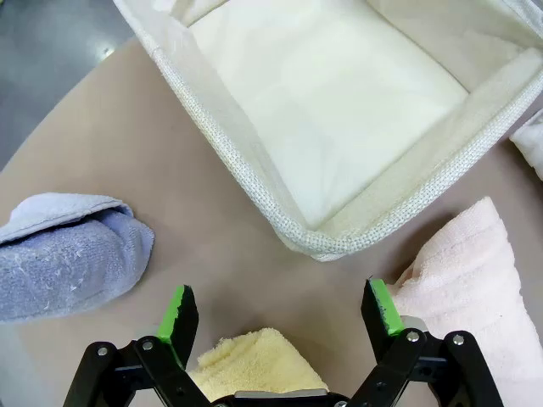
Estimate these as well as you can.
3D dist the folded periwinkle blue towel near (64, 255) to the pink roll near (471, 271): 24 cm
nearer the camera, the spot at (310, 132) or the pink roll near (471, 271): the pink roll near (471, 271)
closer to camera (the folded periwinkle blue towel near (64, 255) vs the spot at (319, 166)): the folded periwinkle blue towel near (64, 255)
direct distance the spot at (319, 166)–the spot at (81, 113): 27 cm
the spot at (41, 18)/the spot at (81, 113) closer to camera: the spot at (81, 113)
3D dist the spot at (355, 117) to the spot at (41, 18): 270 cm
